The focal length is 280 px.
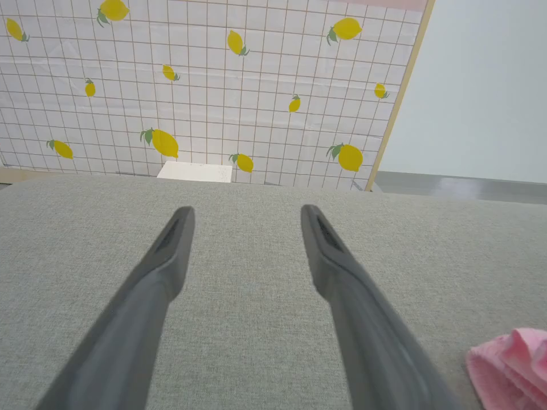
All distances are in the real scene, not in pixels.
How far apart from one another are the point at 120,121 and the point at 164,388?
811mm

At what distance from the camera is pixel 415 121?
1.040 m

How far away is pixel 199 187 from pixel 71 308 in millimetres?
213

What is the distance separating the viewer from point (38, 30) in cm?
60.8

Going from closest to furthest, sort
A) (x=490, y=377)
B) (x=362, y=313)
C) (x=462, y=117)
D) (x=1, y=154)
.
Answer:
1. (x=362, y=313)
2. (x=490, y=377)
3. (x=1, y=154)
4. (x=462, y=117)

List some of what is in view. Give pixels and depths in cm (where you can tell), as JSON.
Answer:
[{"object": "lemon-patterned screen", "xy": [215, 85], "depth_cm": 74.3}, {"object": "garment", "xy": [534, 365]}]

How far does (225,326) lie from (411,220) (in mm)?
268

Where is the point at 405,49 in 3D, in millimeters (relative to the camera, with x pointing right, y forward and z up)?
(342, 745, 406)

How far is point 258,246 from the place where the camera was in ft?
0.904

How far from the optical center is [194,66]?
709mm

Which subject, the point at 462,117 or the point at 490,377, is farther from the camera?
the point at 462,117

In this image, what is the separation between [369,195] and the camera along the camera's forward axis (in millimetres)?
415

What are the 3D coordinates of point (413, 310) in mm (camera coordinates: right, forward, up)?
(111, 240, -85)

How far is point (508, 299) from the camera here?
0.267 m

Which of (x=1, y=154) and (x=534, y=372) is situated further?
(x=1, y=154)

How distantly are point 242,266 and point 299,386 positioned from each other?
0.339 ft

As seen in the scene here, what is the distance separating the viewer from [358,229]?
328 mm

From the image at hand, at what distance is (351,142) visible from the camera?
0.876 m
